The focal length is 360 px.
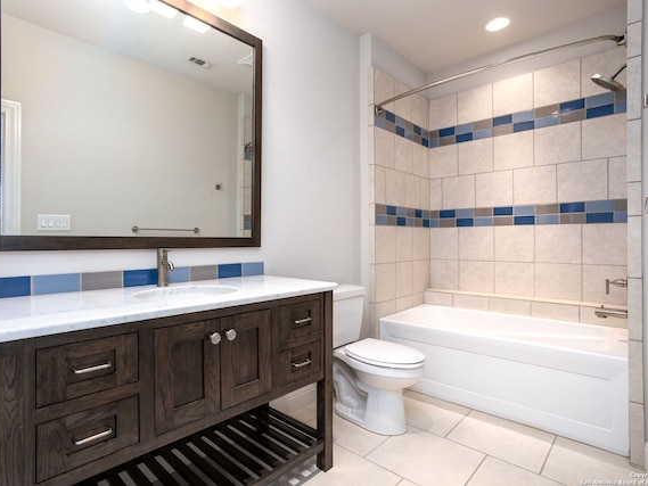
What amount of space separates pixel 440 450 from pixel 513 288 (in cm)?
159

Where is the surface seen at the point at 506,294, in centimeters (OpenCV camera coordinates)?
(148, 42, 296)

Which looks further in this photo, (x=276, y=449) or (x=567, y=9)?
(x=567, y=9)

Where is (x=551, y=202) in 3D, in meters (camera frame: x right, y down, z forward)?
(1.73, -0.31, 2.76)

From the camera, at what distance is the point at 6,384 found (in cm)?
81

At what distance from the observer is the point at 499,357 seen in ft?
7.19

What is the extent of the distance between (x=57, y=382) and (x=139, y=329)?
0.22 meters

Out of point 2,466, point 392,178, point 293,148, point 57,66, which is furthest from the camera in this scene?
point 392,178

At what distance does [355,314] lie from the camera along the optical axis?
229cm

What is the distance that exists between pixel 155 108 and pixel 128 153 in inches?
9.8

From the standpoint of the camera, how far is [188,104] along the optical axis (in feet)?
5.62

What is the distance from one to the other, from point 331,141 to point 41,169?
1.67m

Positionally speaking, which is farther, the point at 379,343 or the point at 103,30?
the point at 379,343

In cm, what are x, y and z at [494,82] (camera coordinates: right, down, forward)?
(142, -133, 301)

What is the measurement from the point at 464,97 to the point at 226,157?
2342 mm

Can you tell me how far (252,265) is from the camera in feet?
6.42

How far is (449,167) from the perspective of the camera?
10.7 ft

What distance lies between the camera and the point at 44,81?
1.28 meters

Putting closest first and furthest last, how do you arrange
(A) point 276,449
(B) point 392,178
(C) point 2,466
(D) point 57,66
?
(C) point 2,466 < (D) point 57,66 < (A) point 276,449 < (B) point 392,178

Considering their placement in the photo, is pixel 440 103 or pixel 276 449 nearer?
pixel 276 449

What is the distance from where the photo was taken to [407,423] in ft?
6.92

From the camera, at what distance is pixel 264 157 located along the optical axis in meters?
2.02

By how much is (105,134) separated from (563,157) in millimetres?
2973
